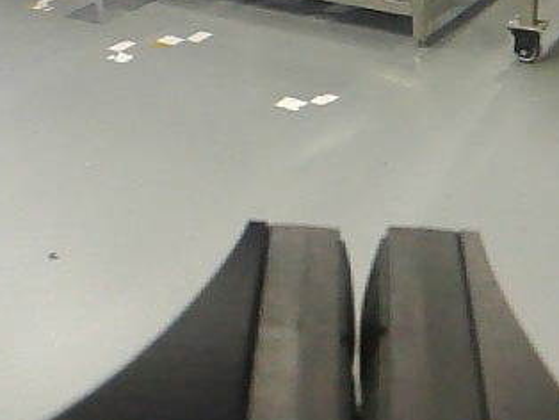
Q1. For this image, determine the depth of the surface at 4,198. Answer in meters. A rough figure will do.
A1. 1.8

Q2. Distance of the surface at 533,198 from the lens (meters)? A rough figure will do.
A2. 1.6

Q3. camera distance: the surface at 406,146 less than the surface at 394,52? (yes/no)
A3. yes

